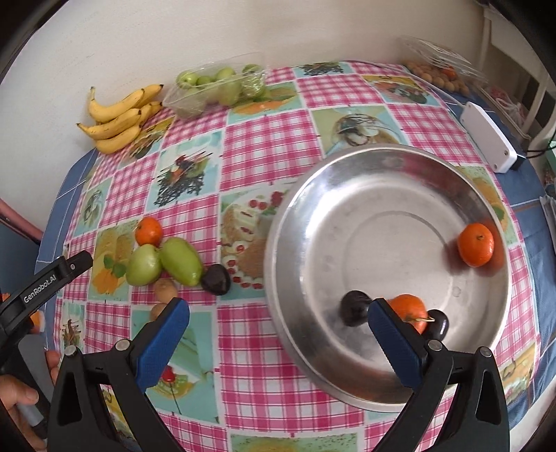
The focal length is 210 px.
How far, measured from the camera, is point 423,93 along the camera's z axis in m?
0.245

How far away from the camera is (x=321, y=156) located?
22.9 cm

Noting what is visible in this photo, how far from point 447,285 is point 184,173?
33.7 cm

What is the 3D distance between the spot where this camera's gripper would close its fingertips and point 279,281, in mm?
28

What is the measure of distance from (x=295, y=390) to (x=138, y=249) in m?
0.204

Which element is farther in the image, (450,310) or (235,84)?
(235,84)

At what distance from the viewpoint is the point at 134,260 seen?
0.609 ft

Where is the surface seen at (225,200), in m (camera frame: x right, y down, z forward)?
(-0.058, -0.043, 0.230)

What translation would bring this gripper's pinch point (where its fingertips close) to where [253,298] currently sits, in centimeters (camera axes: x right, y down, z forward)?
(-2.2, 1.6, 5.4)

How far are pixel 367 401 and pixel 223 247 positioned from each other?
186 mm

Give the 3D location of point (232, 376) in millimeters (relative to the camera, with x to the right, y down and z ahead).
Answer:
(-39, 121, 157)

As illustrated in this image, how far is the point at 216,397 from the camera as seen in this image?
0.492 feet

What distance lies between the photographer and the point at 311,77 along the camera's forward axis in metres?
0.312

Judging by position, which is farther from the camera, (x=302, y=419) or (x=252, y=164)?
(x=252, y=164)

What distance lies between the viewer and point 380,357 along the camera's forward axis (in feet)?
0.460

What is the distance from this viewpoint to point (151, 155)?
0.304 meters

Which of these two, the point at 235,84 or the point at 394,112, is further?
the point at 235,84

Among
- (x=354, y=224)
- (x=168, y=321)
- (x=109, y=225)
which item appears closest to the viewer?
(x=168, y=321)

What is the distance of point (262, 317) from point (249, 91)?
32.4 cm

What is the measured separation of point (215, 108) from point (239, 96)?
5.0 centimetres

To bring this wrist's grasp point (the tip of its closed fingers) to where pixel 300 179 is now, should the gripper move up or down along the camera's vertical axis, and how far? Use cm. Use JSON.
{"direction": "up", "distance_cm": 8.8}

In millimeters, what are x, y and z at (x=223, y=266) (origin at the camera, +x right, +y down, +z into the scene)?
(-48, 24, 185)

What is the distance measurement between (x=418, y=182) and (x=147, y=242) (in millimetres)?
302

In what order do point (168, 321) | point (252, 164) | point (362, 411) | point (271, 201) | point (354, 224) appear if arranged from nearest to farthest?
1. point (168, 321)
2. point (362, 411)
3. point (354, 224)
4. point (271, 201)
5. point (252, 164)

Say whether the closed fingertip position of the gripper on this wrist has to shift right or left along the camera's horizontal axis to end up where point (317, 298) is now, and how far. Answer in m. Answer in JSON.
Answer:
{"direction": "right", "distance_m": 0.033}

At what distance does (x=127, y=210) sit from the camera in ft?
0.881

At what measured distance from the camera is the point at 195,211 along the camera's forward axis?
23.3 centimetres
